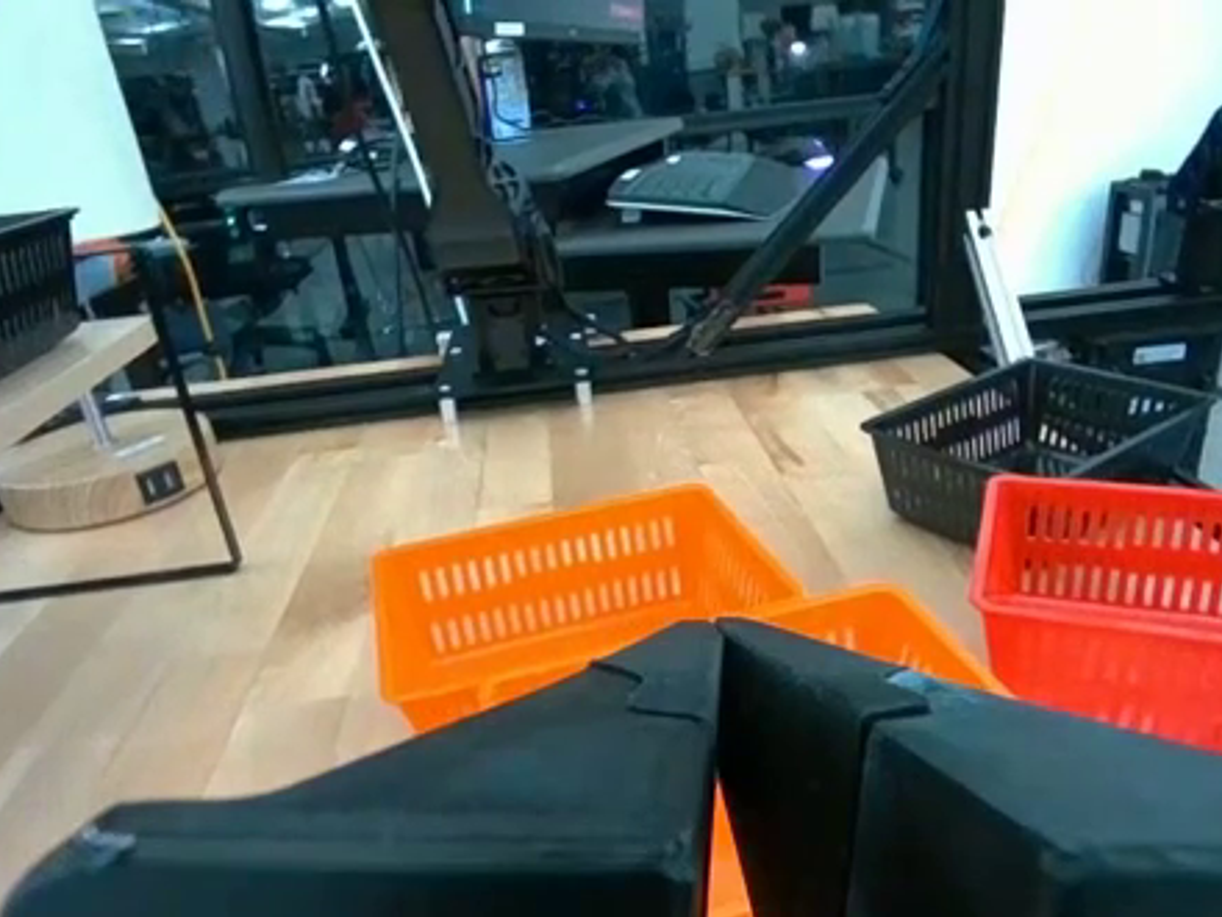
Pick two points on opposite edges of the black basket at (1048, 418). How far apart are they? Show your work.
Real span ≈ 16.2 cm
Opposite edges: (886, 487), (1191, 392)
Span in the image = √((1191 − 886)² + (487 − 392)²) = 319 px
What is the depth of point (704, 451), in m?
0.595
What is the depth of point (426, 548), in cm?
39.2
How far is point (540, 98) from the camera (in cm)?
114.2
